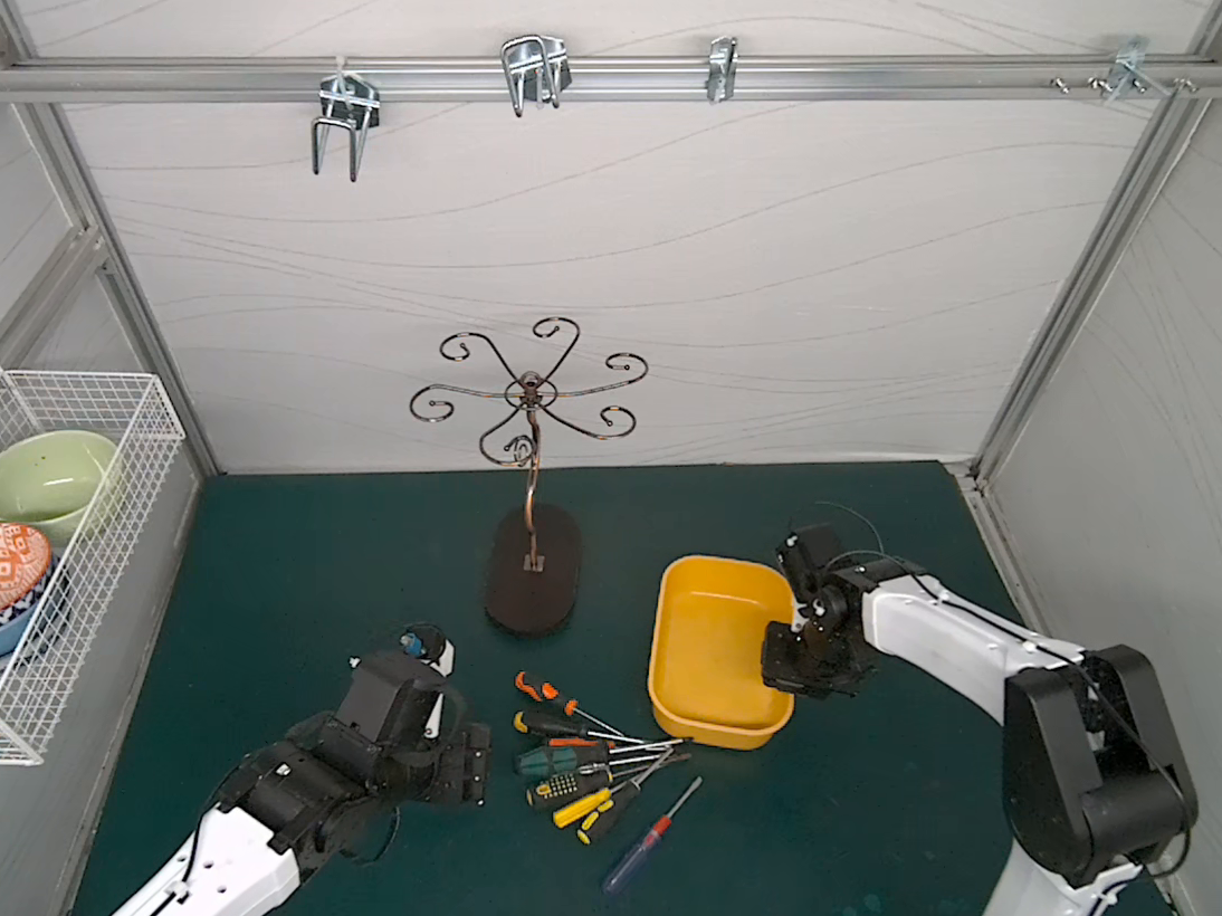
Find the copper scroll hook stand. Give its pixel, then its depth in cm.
(513, 439), 79.8 cm
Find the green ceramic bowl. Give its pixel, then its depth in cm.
(49, 479), 75.0 cm
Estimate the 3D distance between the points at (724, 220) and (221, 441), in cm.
78.1
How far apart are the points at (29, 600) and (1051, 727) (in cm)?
70.3
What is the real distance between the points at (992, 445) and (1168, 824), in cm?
82.4
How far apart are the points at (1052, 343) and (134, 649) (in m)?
1.256
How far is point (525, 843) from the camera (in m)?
0.879
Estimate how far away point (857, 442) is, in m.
1.239
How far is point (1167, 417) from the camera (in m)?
0.903
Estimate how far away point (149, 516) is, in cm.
75.9
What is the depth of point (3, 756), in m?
0.604
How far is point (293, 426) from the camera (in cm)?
119.2
